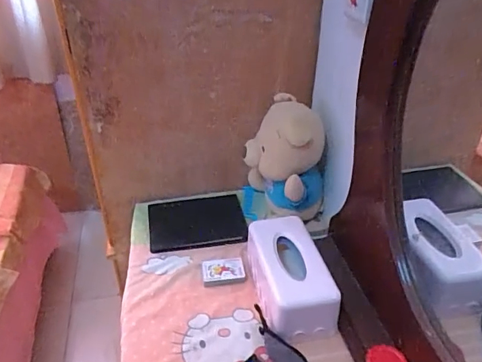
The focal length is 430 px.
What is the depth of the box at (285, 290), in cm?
89.4
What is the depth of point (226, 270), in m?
0.955
